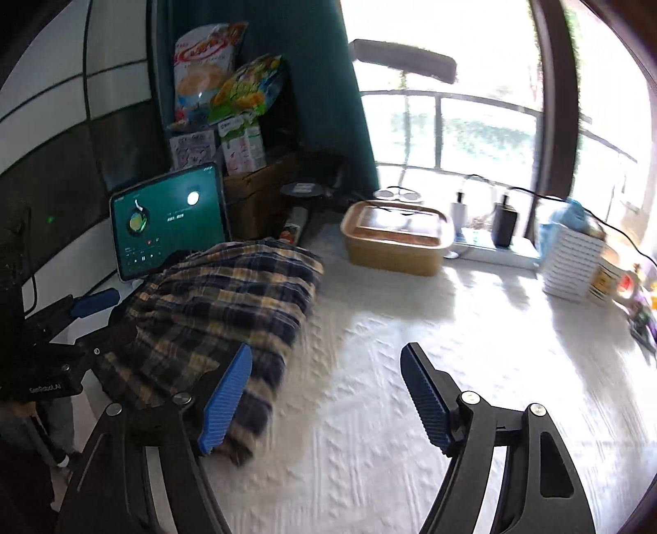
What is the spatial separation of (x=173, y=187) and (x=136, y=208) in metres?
0.085

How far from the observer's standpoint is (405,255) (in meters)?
0.340

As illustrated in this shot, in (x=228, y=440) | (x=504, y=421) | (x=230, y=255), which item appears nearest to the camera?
(x=504, y=421)

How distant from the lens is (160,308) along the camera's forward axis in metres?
0.247

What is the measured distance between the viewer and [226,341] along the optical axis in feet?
0.721

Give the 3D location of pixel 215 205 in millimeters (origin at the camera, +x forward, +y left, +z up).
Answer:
(398, 194, 134)

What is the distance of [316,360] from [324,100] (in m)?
0.394

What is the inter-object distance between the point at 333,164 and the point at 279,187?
11.0cm

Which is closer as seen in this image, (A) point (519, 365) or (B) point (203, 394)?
(B) point (203, 394)

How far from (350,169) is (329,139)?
0.066 meters

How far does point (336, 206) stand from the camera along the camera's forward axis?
0.406 meters

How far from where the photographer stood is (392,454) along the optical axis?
6.77 inches

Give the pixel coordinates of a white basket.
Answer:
(575,259)

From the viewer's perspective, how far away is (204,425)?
0.062m

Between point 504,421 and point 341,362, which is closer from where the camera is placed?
point 504,421

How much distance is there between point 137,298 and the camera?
263 mm

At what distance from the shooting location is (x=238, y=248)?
0.992 feet

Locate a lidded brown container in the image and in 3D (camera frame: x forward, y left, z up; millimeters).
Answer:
[396,238], at (340, -98, 60)

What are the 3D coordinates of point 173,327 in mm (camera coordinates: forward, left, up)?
(228, 161, -49)
